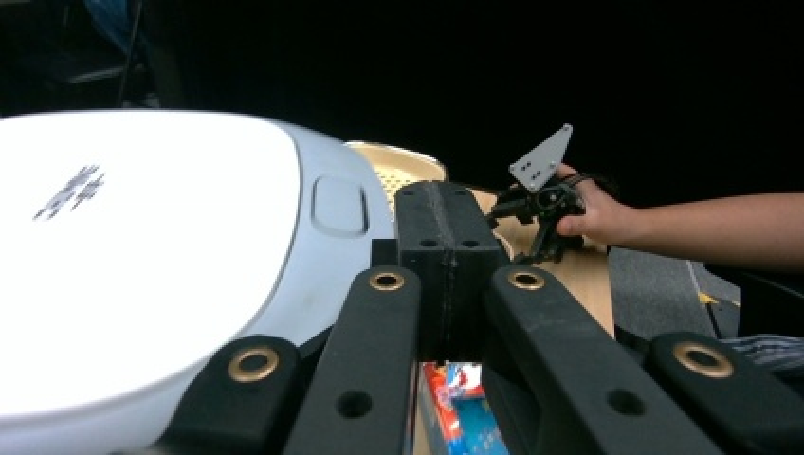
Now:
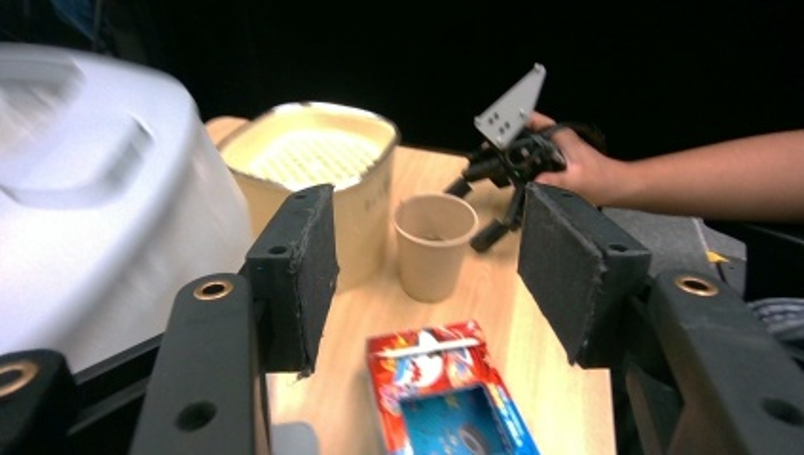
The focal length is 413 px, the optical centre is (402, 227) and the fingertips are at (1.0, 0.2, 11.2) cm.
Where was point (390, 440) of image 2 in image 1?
[447, 430]
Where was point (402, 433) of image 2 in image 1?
[456, 425]
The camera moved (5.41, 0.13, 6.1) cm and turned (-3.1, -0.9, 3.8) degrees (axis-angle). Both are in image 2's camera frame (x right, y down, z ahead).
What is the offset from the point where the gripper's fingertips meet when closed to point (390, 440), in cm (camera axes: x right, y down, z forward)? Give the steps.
Same point in image 1: (447, 430)
Lens distortion: small
Without the rotation = (447, 430) rotated by (3.1, 0.9, -3.8) degrees = (465, 400)
Parallax in x = 465 - 390 = 75 px
Pixels from centre = 465 - 402 = 63 px
Depth = (focal length * move right - pixels from centre * move ahead) / parallax = (413 * 5.41 - 63 * 6.1) / 75 = (2234.33 - 384.3) / 75 = 1850.03 / 75 = 24.7 cm
Right of the camera = (x - centre x) * depth / focal length = (390 - 402) * 24.7 / 413 = -0.7 cm
Down from the camera = (y - centre y) * depth / focal length = (440 - 227) * 24.7 / 413 = 12.7 cm
From the fingertips = (right, down, depth) - fingertips = (-0.7, 12.7, 24.7) - (1.0, 0.2, 11.2) = (-1.7, 12.5, 13.5) cm
Would closing now pinch that exact spot? no
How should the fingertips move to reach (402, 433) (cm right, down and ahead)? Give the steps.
Same point in image 1: (456, 425)
Lens distortion: small
Without the rotation = (456, 425) rotated by (3.1, 0.9, -3.8) degrees = (473, 395)
Parallax in x = 473 - 402 = 71 px
Pixels from centre = 473 - 402 = 71 px
Depth = (focal length * move right - pixels from centre * move ahead) / parallax = (413 * 5.41 - 71 * 6.1) / 71 = (2234.33 - 433.1) / 71 = 1801.23 / 71 = 25.4 cm
Right of the camera = (x - centre x) * depth / focal length = (402 - 402) * 25.4 / 413 = 0.0 cm
Down from the camera = (y - centre y) * depth / focal length = (433 - 227) * 25.4 / 413 = 12.7 cm
From the fingertips = (right, down, depth) - fingertips = (0.0, 12.7, 25.4) - (1.0, 0.2, 11.2) = (-1.0, 12.5, 14.2) cm
Would closing now pinch that exact spot? no
